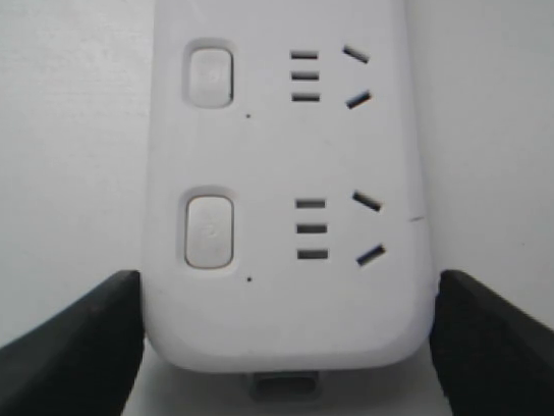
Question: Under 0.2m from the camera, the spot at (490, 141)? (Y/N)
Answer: Y

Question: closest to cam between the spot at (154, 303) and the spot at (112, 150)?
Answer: the spot at (154, 303)

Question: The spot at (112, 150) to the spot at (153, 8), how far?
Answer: about 0.053m

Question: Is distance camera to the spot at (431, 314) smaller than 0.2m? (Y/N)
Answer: Y

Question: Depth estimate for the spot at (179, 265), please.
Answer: about 0.121m

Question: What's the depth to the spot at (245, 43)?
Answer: about 0.139m

